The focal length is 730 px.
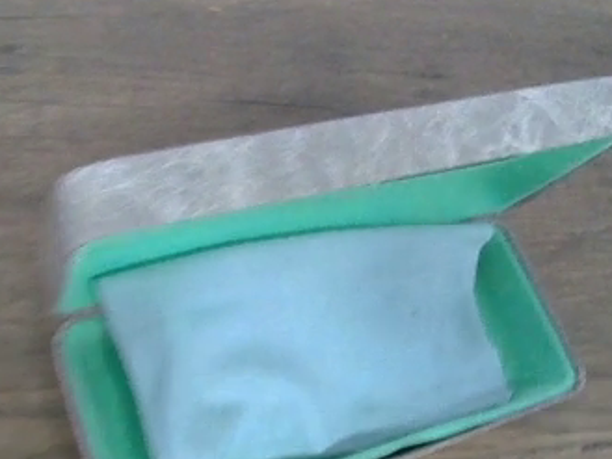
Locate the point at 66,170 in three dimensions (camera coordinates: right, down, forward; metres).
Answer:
(-0.080, -0.020, 0.239)

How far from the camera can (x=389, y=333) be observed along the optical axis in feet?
0.782

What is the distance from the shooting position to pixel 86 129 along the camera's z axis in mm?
250

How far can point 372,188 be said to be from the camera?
176mm

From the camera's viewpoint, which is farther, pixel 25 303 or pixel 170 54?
pixel 170 54

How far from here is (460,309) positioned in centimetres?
25.3

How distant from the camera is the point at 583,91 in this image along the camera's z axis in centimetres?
20.5

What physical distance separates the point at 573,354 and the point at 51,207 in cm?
20.1

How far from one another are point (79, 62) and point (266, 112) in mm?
71

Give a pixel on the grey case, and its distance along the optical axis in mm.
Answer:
[341,166], 168 mm

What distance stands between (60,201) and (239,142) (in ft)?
0.132

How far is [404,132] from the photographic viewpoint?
179mm

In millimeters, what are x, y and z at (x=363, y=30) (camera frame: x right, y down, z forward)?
(22, -81, 318)

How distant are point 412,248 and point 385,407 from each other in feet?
0.169

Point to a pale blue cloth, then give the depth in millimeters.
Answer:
(313, 342), 223 millimeters

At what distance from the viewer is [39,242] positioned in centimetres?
22.3

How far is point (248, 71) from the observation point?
287 millimetres

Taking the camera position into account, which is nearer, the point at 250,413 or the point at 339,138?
the point at 339,138

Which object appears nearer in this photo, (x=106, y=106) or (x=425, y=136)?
(x=425, y=136)
